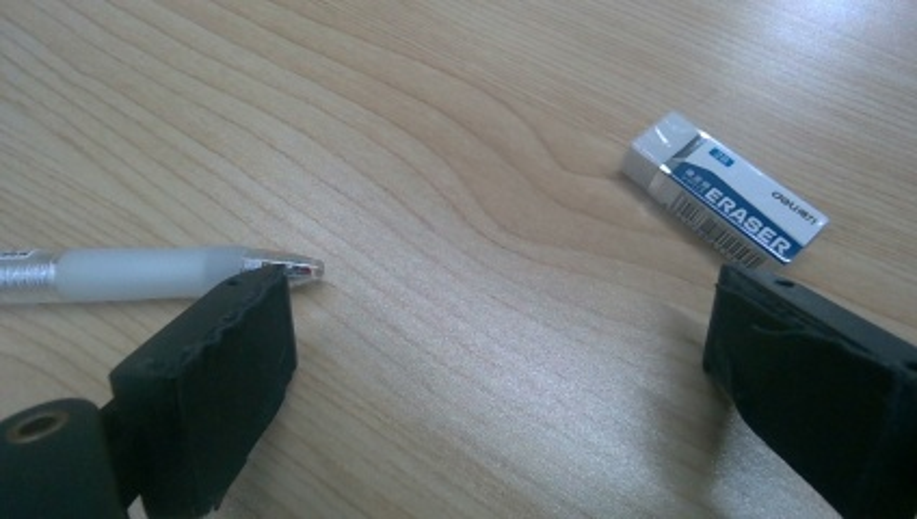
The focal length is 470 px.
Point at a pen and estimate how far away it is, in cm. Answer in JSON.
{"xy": [78, 275], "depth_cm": 10.0}
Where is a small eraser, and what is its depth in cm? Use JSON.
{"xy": [755, 221], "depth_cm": 10.4}
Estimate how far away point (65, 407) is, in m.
0.05
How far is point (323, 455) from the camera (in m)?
0.09
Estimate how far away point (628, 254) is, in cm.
11.2
